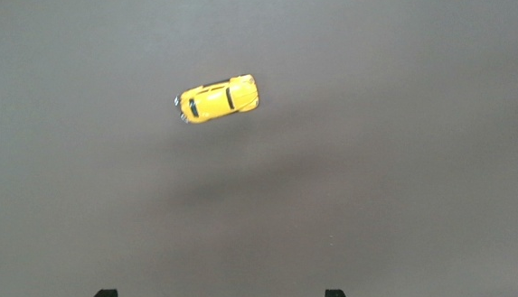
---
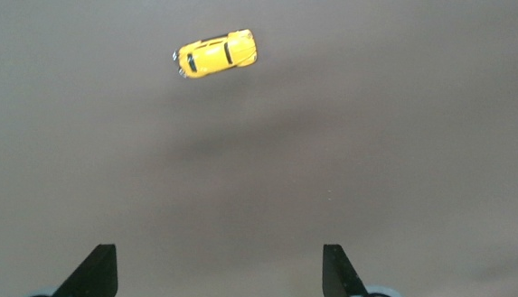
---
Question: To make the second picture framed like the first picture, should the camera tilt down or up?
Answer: Up

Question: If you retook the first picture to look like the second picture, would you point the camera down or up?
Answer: Down

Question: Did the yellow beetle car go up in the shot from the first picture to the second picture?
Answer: Yes

